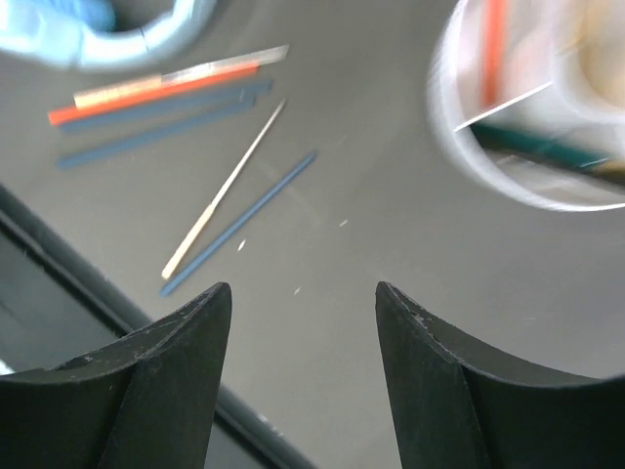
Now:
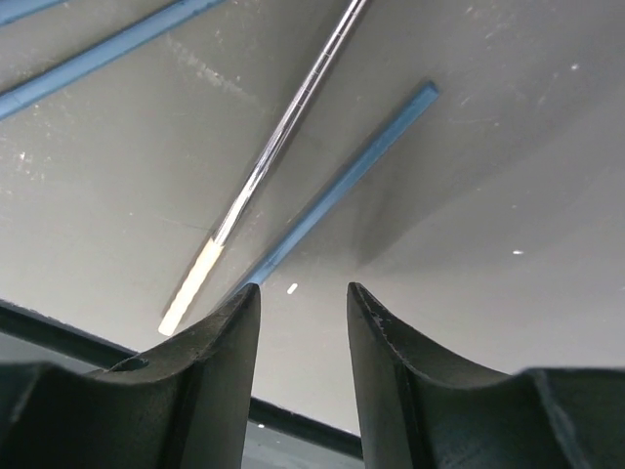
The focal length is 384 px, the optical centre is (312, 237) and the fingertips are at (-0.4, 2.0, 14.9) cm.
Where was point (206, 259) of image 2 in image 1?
[203, 218]
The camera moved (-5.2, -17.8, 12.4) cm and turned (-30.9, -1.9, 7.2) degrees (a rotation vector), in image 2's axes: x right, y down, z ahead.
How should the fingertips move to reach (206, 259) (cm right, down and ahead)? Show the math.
In image 1: (203, 218)
Lens distortion: small
Corrected for the turn = (203, 218) rotated by (30.9, 1.9, -7.2) degrees = (181, 0)
Shift in y = 0 - 259 = -259 px
Pixels from centre = 0 - 237 = -237 px
Depth = (focal length × move down - pixels from centre × move ahead) / shift = (384 × (-17.8) - (-237) × 12.4) / (-259) = (-6835.2 - (-2938.8)) / (-259) = -3896.4 / (-259) = 15.0 cm
Right of the camera = (x - centre x) × depth / focal length = (206 - 312) × 15.0 / 384 = -4.1 cm
Down from the camera = (y - centre y) × depth / focal length = (259 - 237) × 15.0 / 384 = 0.9 cm
Offset = (right, down, depth) - fingertips = (-4.1, 0.9, 15.0) - (-0.4, 2.0, 14.9) = (-3.7, -1.1, 0.1) cm
Is that point where the fingertips would close? maybe
